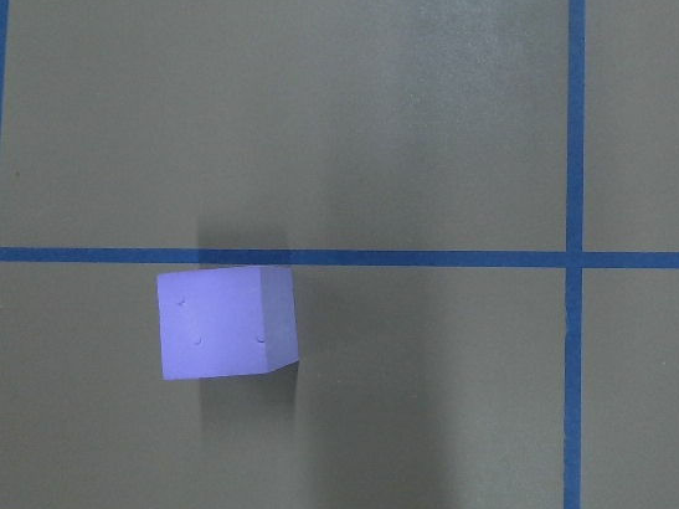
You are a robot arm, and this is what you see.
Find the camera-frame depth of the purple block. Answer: 319mm
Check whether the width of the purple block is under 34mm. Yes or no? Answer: no
